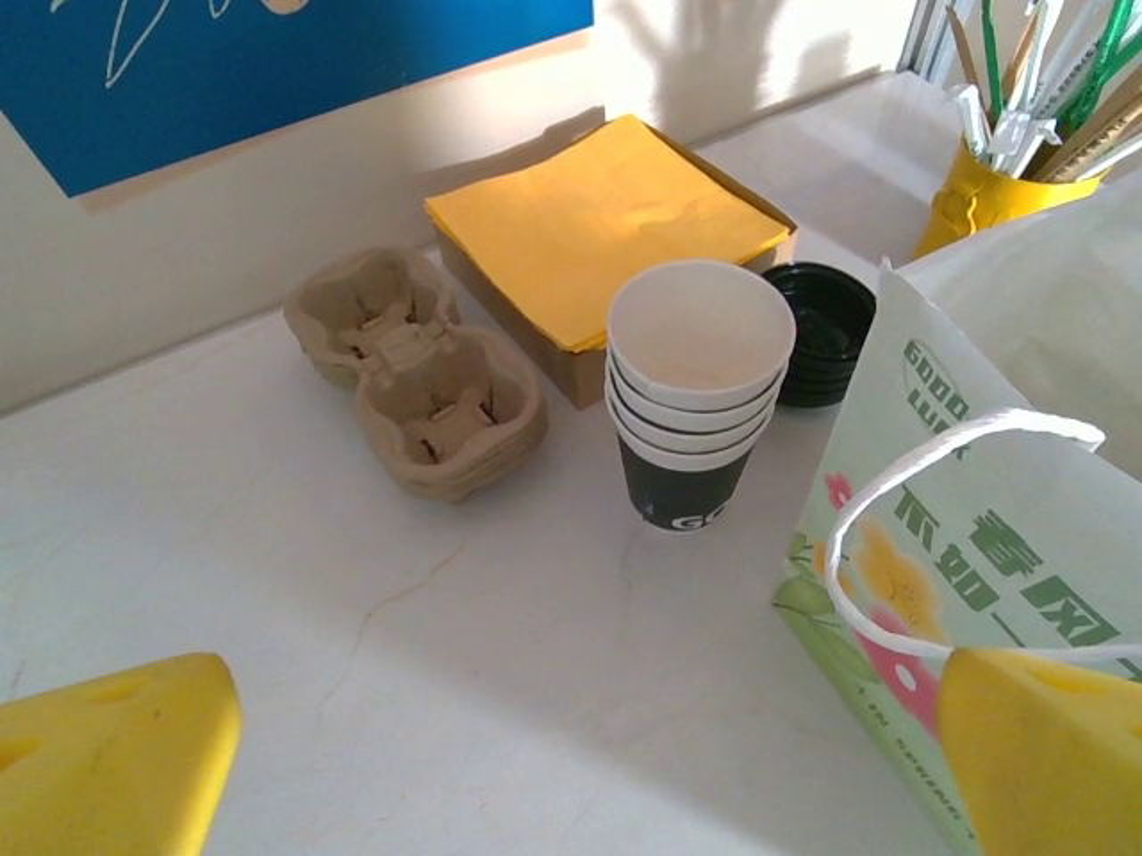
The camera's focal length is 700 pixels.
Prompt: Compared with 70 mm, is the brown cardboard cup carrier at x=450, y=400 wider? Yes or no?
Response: yes

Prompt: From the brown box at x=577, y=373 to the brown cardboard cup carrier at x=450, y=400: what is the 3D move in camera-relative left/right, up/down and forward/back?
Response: left 85 mm, then down 18 mm, then forward 5 mm

